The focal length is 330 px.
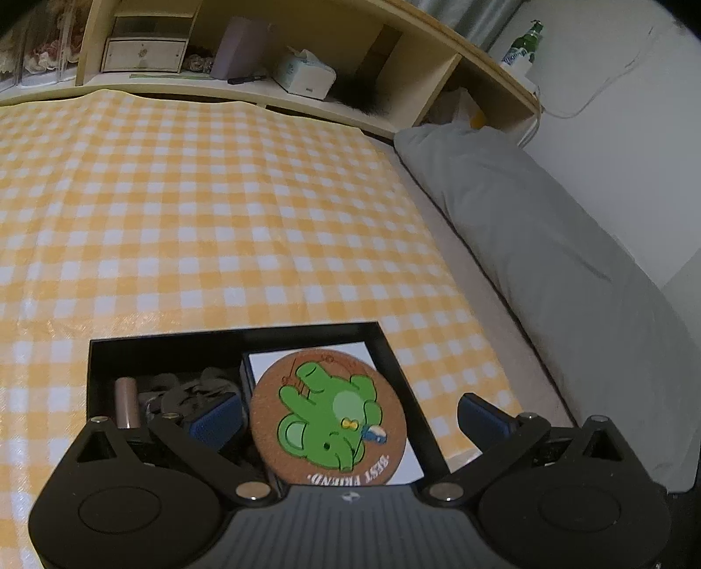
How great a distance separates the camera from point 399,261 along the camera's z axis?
0.411 meters

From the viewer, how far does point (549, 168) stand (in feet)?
2.265

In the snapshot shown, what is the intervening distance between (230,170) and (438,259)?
0.312m

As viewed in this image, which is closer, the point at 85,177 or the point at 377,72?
the point at 85,177

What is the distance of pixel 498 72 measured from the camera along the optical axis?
54.0cm

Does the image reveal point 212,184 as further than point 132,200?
Yes

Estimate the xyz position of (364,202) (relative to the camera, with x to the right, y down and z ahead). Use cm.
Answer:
(2.1, -16.7, 45.3)

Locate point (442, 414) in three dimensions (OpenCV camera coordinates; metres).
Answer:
(0.090, 0.093, 0.300)

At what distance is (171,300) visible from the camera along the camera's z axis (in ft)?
0.802

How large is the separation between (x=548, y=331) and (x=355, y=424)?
370mm

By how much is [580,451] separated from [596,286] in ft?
1.627

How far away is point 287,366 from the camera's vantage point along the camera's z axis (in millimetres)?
195

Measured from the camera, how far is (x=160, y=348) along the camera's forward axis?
0.169 m

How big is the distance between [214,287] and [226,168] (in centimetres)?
18.9

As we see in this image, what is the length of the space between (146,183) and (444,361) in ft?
1.278

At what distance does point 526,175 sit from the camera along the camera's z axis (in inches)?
21.64

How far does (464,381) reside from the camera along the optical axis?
1.121 feet

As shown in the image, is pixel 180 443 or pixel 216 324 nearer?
pixel 180 443

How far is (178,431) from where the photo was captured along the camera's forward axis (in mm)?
81

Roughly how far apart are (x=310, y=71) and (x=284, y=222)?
424 millimetres

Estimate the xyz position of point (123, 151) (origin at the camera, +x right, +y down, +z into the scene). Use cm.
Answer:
(-28.4, -21.0, 29.8)

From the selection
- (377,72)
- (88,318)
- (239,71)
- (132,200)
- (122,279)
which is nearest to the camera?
(88,318)

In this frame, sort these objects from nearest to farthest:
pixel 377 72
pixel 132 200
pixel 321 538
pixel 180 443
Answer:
pixel 321 538 < pixel 180 443 < pixel 132 200 < pixel 377 72
